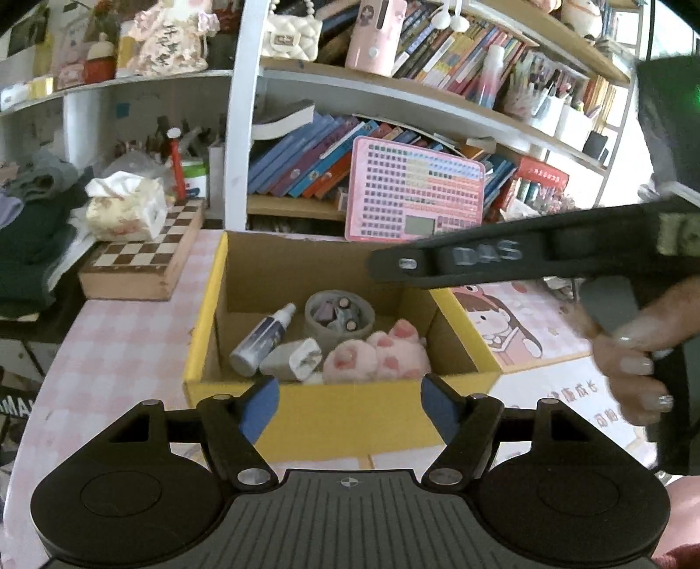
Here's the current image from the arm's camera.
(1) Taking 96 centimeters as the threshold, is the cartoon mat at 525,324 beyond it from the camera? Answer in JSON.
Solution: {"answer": false}
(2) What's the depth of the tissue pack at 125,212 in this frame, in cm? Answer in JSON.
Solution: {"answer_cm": 37.6}
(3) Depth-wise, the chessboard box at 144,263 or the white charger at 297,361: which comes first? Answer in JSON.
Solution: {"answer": "white charger"}
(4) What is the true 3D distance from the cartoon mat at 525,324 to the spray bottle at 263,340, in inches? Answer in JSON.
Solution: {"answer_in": 17.6}
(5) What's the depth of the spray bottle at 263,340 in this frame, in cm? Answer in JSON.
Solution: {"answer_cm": 34.0}
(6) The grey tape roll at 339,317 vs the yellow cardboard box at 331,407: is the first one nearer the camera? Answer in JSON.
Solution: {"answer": false}
